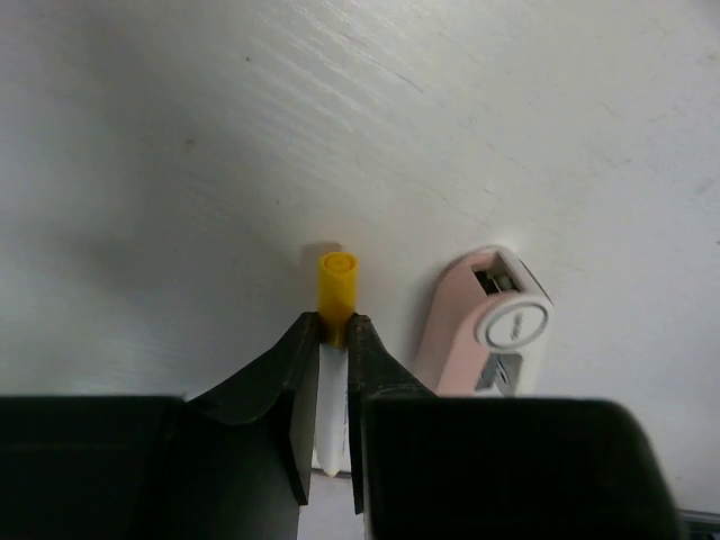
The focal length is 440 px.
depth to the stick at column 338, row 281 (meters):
0.13
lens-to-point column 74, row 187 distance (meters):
0.12
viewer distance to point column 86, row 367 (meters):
0.16
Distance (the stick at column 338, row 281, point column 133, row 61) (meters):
0.08
